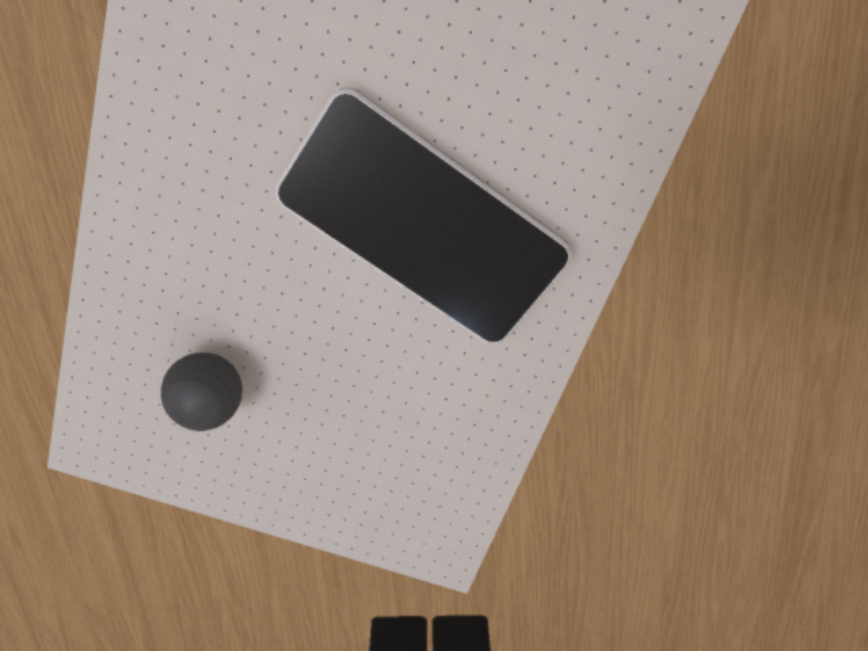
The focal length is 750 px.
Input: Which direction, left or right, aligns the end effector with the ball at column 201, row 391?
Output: left
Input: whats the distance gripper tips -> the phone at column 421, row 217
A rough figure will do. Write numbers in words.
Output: ten inches
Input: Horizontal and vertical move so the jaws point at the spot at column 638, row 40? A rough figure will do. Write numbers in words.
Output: right by four inches / up by three inches
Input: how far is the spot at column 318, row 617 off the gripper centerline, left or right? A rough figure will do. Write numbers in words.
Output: left by three inches
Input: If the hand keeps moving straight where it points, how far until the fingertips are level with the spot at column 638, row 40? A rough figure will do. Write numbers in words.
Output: ten inches
